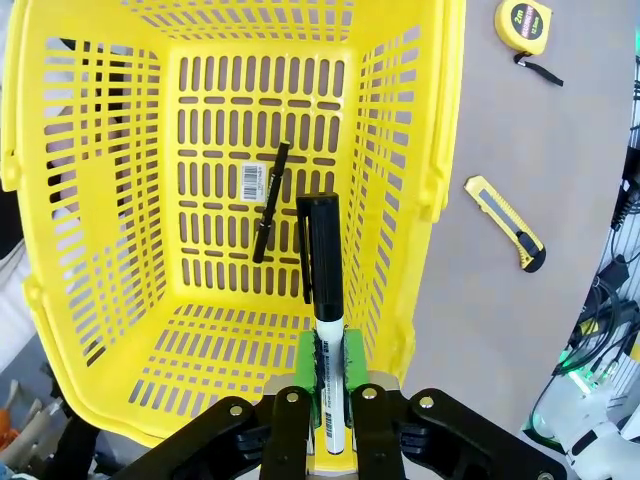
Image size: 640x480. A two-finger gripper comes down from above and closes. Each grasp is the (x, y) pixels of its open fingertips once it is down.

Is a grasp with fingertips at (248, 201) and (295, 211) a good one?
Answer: Yes

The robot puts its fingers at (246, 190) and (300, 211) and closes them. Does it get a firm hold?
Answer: Yes

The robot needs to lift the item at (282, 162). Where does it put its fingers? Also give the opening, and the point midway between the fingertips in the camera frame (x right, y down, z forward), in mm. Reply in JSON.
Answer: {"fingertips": [[256, 198], [288, 206]], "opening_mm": 33, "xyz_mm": [-45, -40, 357]}

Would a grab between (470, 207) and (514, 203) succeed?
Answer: No

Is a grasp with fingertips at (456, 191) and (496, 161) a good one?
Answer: No

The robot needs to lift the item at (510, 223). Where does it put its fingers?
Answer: [[494, 237], [524, 209]]

